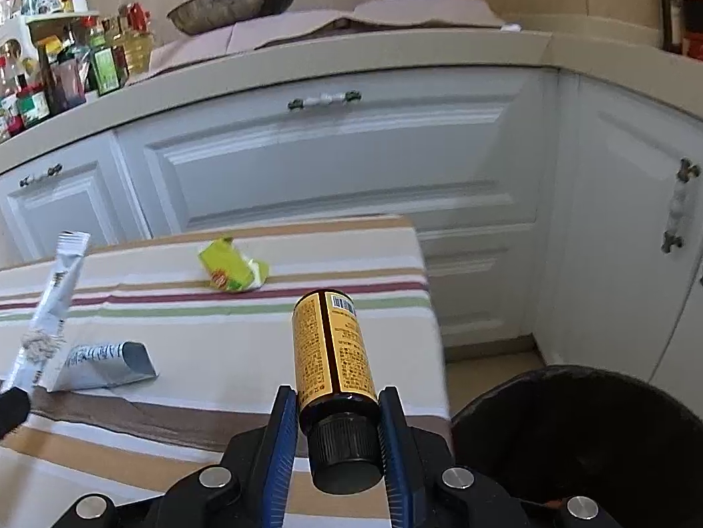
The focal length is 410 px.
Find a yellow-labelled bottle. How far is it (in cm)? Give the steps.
Pixel: (332, 349)
Edge pixels: (297, 395), (375, 388)
Size in pixels = sqrt((375 - 297)^2 + (395 - 388)^2) = 78 px
Physical size: about 2.2 cm
Distance from the camera = focal length * physical size / size in pixels = 410 * 2.2 / 78 = 11.6 cm
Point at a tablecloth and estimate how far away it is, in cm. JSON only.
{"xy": [218, 349], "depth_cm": 28.0}
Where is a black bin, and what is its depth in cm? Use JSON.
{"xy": [639, 456], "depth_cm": 27.8}
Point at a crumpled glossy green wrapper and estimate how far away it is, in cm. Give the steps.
Pixel: (231, 267)
Edge pixels: (217, 288), (242, 253)
Size in pixels = sqrt((242 - 217)^2 + (288 - 253)^2) = 43 px
Physical size: about 3.7 cm
Distance from the camera = focal length * physical size / size in pixels = 410 * 3.7 / 43 = 35.3 cm
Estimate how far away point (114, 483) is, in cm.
19.5
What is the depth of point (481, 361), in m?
1.003
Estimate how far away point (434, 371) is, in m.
0.237
